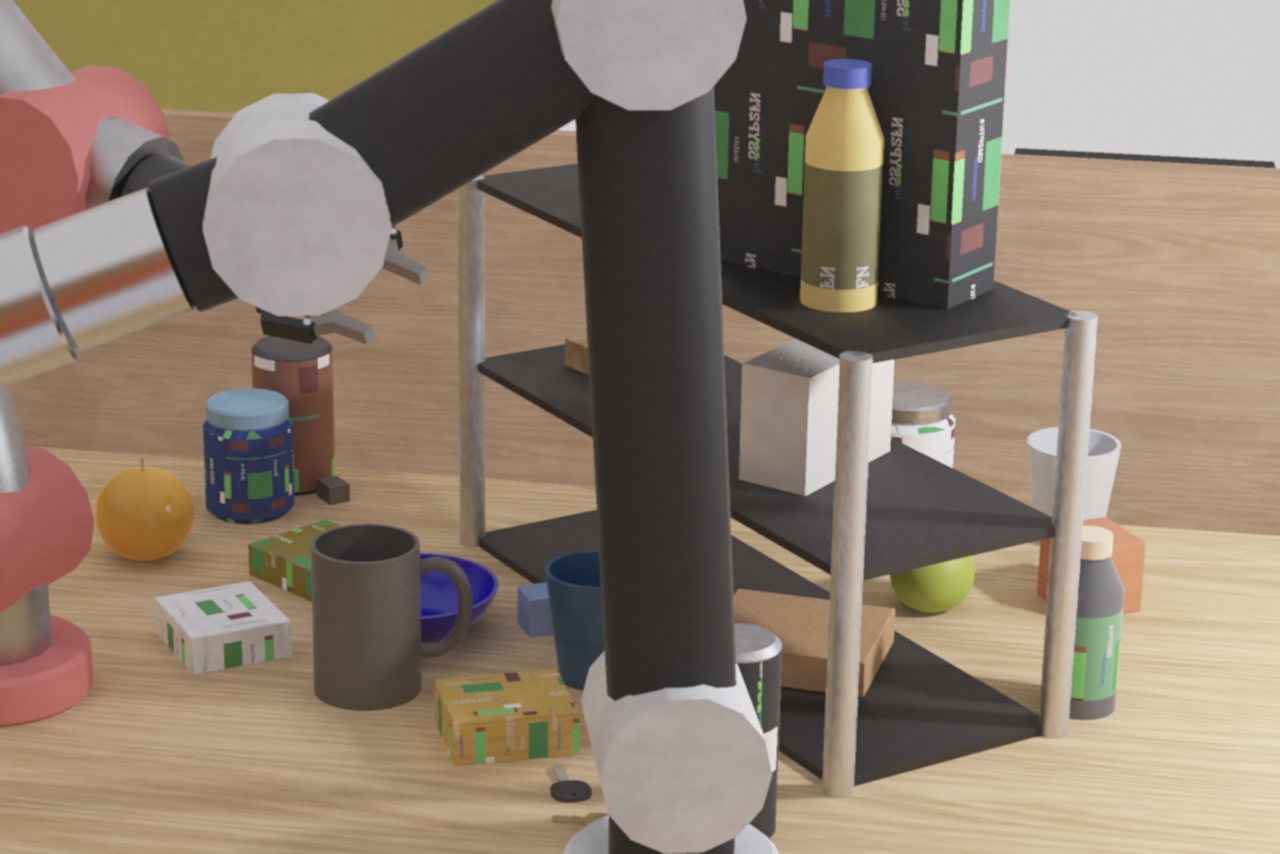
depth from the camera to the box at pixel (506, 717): The distance from the camera to the box at pixel (506, 717) comes out to 1.88 meters.
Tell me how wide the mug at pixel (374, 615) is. The physical width of the mug at pixel (374, 615) comes out to 0.11 meters.
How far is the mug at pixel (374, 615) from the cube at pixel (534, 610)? The segment joining the mug at pixel (374, 615) and the cube at pixel (534, 610) has a length of 0.17 meters.
